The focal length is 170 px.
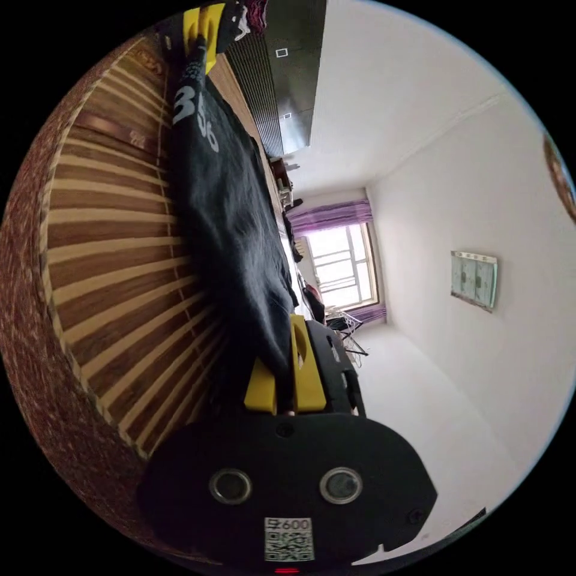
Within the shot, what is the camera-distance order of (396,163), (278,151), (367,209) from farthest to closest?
(367,209) → (396,163) → (278,151)

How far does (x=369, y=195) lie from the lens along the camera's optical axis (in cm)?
374.9

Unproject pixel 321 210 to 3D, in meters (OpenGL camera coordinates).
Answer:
(0.904, 2.058, -3.882)

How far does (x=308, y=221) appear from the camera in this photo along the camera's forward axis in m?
3.963

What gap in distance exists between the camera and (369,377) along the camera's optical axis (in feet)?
10.005

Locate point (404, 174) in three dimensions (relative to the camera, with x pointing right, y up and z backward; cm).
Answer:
(228.6, 229.1, -228.8)

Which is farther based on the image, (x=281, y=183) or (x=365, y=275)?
(x=365, y=275)

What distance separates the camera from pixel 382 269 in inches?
171.17

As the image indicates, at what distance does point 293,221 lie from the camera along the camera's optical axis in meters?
3.933

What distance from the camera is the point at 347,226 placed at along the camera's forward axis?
4.180m

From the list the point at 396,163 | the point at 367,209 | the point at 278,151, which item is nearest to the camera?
the point at 278,151

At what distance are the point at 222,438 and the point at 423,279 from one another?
3834mm

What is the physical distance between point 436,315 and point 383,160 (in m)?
3.060

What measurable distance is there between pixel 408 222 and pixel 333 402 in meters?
3.930

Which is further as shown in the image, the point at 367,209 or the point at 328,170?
the point at 367,209

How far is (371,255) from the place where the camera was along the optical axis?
4.362 meters

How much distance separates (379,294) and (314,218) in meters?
2.916

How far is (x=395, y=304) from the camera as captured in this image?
13.194 ft

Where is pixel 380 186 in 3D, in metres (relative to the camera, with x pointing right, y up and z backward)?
(2.276, 2.568, -3.210)

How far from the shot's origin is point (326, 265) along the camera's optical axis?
4.498 metres

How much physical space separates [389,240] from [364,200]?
4.096 feet

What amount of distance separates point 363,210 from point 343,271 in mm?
1761

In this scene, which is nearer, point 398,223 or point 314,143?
point 314,143
